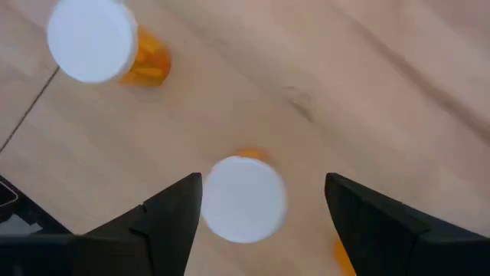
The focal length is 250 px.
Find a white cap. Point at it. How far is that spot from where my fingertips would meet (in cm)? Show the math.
Where the fingertips would meet: pixel (267, 182), depth: about 10.9 cm
White cap: pixel (245, 198), depth: about 12.5 cm
Forward = object depth - fingertip depth = 12.5 - 10.9 = 1.6 cm
Right of the fingertips: about -0.9 cm
Down from the fingertips: about 1.1 cm
Distance = sqrt(forward^2 + right^2 + down^2) = sqrt(1.6^2 + (-0.9)^2 + 1.1^2) = 2.1 cm
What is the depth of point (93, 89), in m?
0.19
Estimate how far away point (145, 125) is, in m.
0.20
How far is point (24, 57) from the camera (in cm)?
23.9
